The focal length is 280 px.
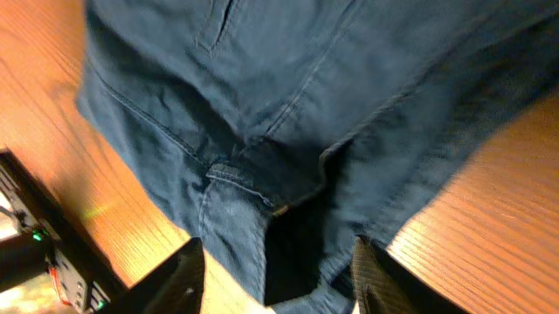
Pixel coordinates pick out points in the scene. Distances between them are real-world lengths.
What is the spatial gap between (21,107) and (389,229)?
48.9 centimetres

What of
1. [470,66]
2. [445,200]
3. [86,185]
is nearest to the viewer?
[470,66]

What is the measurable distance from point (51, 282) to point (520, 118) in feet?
1.655

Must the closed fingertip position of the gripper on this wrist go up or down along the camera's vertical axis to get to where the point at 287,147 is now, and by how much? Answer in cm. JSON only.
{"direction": "up", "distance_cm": 3.9}

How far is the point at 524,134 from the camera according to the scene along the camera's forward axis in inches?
4.82

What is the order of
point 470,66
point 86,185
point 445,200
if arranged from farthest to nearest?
point 86,185
point 445,200
point 470,66

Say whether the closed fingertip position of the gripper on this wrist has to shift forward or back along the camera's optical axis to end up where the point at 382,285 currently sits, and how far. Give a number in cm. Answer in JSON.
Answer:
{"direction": "back", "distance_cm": 2.4}

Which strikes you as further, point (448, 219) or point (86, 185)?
point (86, 185)

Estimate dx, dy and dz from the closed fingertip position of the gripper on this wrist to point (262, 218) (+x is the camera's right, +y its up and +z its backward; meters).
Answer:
(-0.006, 0.007, -0.029)

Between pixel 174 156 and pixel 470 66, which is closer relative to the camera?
pixel 470 66

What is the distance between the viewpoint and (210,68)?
0.578ft

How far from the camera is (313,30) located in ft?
0.460

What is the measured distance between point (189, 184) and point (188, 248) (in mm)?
79

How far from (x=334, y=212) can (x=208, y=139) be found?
81 millimetres

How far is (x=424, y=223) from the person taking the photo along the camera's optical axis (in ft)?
0.496

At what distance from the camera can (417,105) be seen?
129 millimetres

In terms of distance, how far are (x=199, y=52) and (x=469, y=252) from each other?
0.188 m

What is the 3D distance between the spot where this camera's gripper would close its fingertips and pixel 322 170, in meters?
0.066

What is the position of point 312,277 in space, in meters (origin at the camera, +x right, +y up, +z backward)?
(0.019, -0.067, -0.156)

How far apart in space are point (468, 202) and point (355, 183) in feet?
0.181

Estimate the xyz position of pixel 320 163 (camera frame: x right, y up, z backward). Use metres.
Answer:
(0.023, -0.004, -0.150)

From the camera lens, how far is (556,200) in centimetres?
12.1

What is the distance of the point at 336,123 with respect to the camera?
14.5cm

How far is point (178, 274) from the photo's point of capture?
7.1 cm

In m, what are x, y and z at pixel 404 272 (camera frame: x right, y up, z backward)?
(0.033, -0.030, -0.072)

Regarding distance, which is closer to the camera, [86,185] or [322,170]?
[322,170]

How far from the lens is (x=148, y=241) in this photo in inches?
11.56
